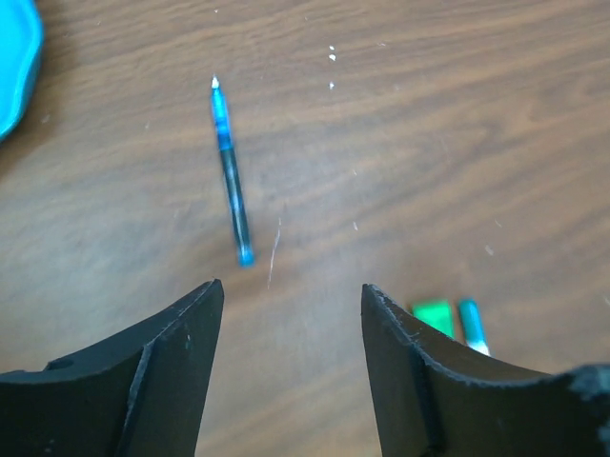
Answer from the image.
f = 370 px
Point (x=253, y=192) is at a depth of 245 mm.
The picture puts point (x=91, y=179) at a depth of 227 mm.
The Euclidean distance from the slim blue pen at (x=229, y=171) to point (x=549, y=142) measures 245 mm.
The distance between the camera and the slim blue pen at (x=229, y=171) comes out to 236 mm.
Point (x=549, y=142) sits 286 mm from the camera.
